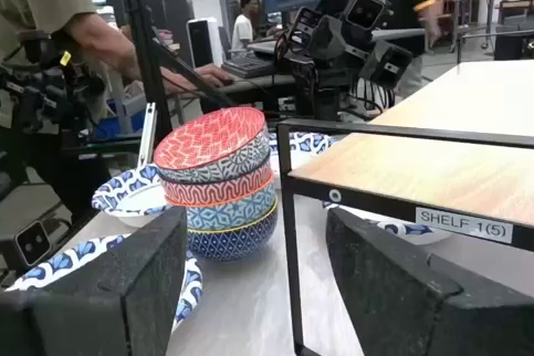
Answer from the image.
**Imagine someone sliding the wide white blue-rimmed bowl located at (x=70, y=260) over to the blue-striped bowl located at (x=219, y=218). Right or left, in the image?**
right

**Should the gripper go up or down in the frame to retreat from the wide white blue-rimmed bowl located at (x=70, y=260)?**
up

